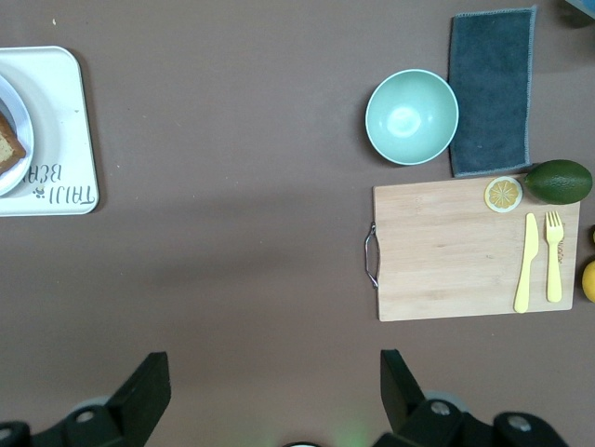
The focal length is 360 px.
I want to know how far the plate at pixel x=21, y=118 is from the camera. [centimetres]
58.3 centimetres

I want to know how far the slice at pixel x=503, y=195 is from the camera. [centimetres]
57.1 centimetres

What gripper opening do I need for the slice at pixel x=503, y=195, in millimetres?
58 millimetres

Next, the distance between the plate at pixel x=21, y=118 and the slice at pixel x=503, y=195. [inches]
31.1 inches

